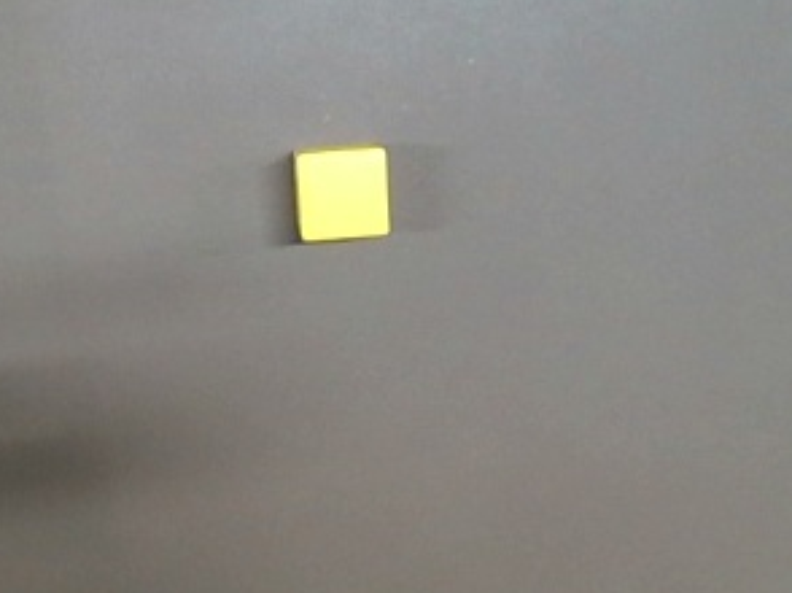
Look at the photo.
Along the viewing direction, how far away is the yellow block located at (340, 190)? Somewhere near 59.7 centimeters.
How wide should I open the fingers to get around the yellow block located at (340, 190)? 5.4 centimeters wide.
